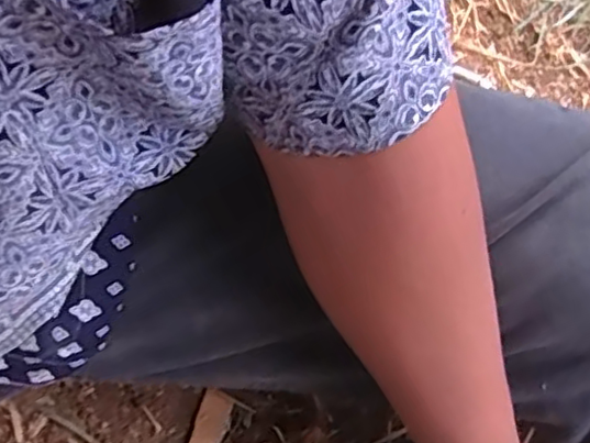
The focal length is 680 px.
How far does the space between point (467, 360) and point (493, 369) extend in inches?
0.99

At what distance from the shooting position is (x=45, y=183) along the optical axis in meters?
0.272

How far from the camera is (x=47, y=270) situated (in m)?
0.304

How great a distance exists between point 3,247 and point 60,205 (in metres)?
0.028

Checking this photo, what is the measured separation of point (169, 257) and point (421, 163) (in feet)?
0.502

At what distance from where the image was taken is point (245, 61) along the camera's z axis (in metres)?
0.247

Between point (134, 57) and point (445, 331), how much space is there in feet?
0.589

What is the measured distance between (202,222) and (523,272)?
169mm

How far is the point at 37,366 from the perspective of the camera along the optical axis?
356 millimetres

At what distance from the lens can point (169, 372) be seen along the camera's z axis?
1.274 ft

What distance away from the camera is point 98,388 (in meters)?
0.527

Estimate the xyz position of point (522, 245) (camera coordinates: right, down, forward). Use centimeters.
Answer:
(11.8, 1.3, 33.8)

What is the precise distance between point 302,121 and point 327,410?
30.3 centimetres

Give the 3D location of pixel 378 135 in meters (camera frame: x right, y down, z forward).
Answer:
(0.033, -0.032, 0.257)

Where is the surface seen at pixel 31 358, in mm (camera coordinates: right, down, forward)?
(-122, 66, 346)

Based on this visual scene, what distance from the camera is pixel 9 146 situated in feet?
0.826

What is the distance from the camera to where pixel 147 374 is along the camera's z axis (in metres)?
0.387

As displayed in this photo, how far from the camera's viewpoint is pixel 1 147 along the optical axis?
0.824ft
